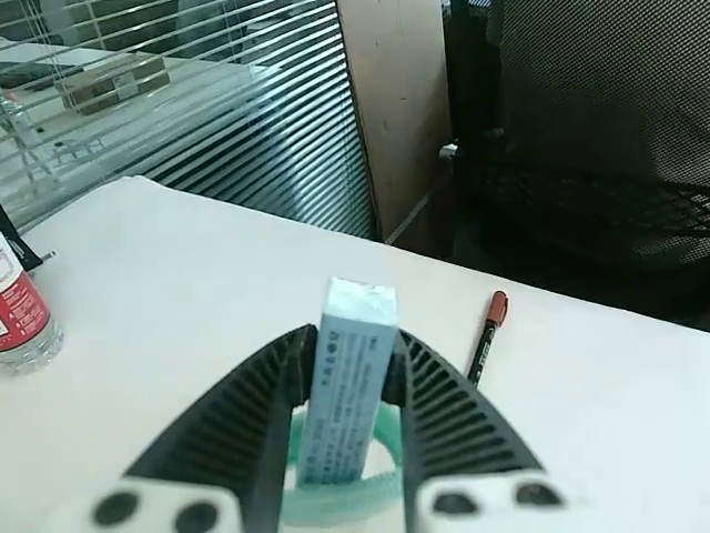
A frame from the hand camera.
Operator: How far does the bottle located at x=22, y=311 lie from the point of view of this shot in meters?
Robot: 0.414 meters
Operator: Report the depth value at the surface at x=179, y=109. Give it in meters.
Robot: 0.873 meters
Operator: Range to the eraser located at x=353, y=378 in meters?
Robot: 0.124 meters
